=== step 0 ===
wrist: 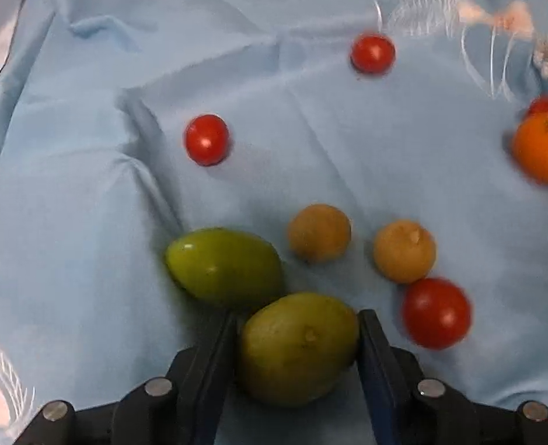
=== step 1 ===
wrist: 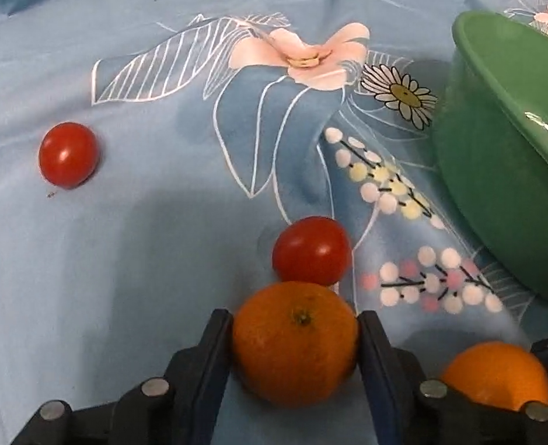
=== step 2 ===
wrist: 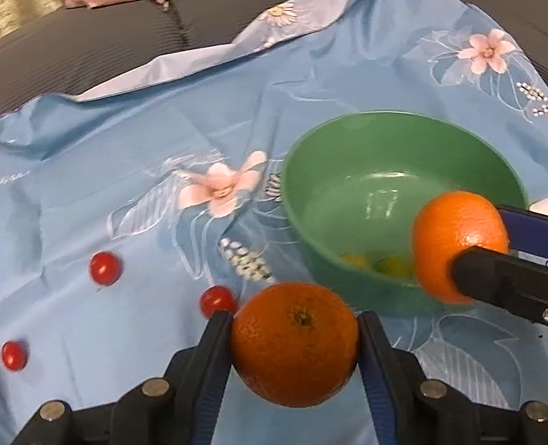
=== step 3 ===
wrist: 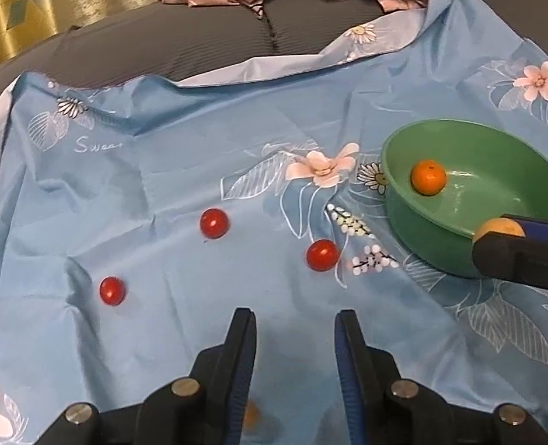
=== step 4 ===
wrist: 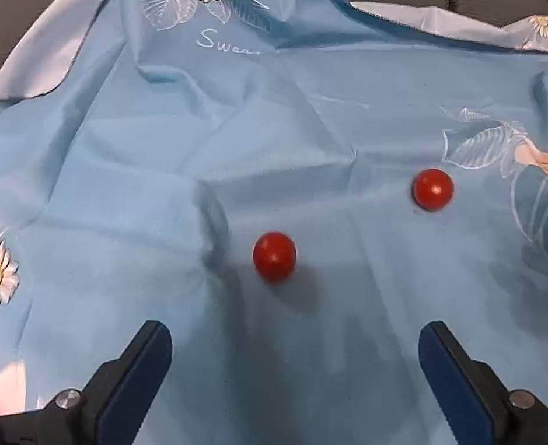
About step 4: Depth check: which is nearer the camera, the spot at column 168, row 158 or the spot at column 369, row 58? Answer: The spot at column 168, row 158
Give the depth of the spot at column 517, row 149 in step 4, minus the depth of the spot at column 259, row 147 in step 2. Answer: -14.1 cm
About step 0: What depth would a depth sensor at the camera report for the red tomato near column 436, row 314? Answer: 11.7 cm
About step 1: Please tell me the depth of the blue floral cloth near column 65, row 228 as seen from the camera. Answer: 14.5 cm
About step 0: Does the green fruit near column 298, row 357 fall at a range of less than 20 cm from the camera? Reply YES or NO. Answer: YES
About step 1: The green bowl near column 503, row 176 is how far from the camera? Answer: 12.2 cm
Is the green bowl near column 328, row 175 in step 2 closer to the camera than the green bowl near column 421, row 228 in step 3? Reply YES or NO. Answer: NO
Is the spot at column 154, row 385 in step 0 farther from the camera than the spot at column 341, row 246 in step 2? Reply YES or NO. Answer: NO
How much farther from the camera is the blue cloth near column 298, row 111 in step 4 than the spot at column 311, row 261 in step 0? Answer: 13.1 cm
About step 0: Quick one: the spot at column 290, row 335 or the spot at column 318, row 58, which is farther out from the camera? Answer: The spot at column 318, row 58
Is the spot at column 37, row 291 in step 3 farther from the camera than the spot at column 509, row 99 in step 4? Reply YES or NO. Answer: NO
